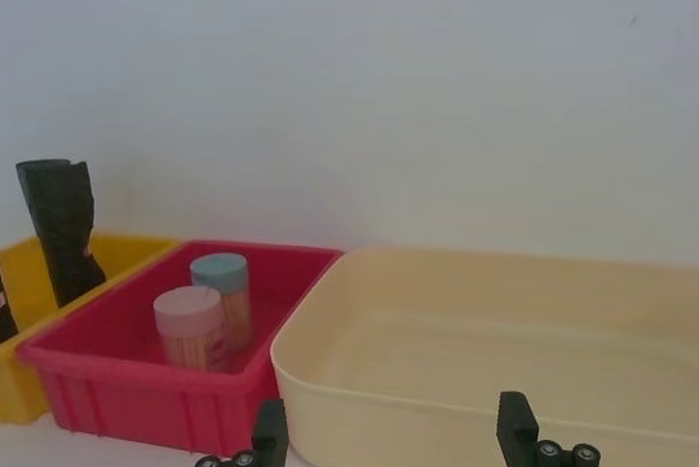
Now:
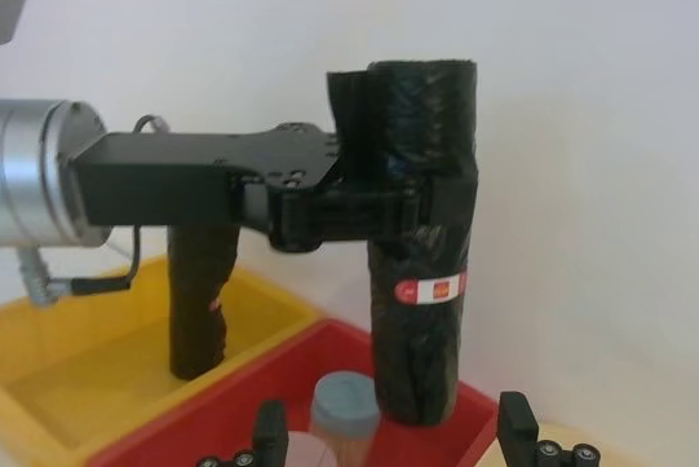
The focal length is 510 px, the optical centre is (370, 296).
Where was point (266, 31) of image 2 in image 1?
[51, 15]
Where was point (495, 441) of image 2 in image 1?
[340, 263]
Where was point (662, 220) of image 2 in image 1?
[389, 65]
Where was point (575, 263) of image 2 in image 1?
[350, 119]
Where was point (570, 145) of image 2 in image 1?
[313, 33]
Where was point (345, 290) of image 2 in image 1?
[195, 214]
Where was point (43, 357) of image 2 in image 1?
out of view
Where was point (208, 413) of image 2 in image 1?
[108, 310]
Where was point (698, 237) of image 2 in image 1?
[414, 68]
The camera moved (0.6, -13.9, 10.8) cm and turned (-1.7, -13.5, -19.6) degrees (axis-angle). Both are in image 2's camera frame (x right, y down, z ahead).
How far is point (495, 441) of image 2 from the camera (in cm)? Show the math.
Same point in image 1: (340, 263)
Lens distortion: small
With the camera's turn undone = (340, 263) rotated by (1.7, 13.5, 19.6) degrees = (475, 260)
Disparity in y = 260 - 441 = -181 px
Pixels from centre = 260 - 296 = -36 px
Depth = (focal length * move down - pixels from centre * move ahead) / disparity = (510 * (-13.9) - (-36) * 10.8) / (-181) = (-7089 - (-388.8)) / (-181) = -6700.2 / (-181) = 37.0 cm
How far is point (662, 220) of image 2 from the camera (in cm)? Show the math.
Same point in image 1: (389, 65)
Lens distortion: small
With the camera's turn undone = (389, 65) rotated by (1.7, 13.5, 19.6) degrees = (598, 76)
Disparity in y = 76 - 220 = -144 px
Pixels from centre = 76 - 296 = -220 px
Depth = (focal length * move down - pixels from centre * move ahead) / disparity = (510 * (-13.9) - (-220) * 10.8) / (-144) = (-7089 - (-2376)) / (-144) = -4713 / (-144) = 32.7 cm
